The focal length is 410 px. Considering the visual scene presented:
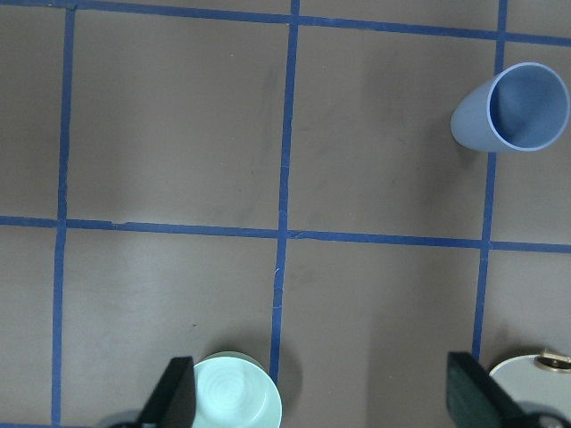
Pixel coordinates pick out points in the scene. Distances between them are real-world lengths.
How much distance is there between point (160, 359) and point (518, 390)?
0.42 meters

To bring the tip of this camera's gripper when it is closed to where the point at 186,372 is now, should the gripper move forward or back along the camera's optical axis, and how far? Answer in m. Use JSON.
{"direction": "back", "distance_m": 0.025}

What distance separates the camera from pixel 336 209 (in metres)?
0.47

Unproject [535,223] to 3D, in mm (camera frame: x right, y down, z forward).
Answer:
(290, 11, 484)

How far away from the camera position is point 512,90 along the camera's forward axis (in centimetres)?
42.9

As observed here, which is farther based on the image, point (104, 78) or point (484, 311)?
point (484, 311)

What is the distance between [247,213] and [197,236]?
0.06 m

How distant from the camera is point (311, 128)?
18.33 inches

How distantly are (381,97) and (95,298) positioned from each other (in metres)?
0.39

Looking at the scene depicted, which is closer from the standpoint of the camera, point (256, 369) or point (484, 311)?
point (256, 369)

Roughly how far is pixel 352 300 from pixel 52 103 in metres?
0.40

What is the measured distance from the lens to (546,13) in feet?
1.54

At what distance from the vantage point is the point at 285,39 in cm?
45.8

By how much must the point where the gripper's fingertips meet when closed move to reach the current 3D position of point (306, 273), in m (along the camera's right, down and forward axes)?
(0.010, 0.010, 0.315)

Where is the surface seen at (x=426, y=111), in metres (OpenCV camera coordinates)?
(0.158, -0.117, 0.471)

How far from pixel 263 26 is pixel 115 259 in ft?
1.01

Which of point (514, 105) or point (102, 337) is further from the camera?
point (102, 337)

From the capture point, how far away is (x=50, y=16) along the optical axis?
44.6 cm

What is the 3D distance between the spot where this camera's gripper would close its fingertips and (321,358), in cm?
34.2

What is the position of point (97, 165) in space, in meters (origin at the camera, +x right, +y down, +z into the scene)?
(-0.209, -0.054, 0.457)

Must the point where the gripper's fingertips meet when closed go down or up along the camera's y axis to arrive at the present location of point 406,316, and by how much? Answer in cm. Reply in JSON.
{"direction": "down", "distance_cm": 6.2}

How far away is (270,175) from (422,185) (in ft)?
0.57

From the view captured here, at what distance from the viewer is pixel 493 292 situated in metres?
0.49

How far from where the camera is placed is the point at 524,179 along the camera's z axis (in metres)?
0.48

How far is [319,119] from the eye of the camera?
0.47m
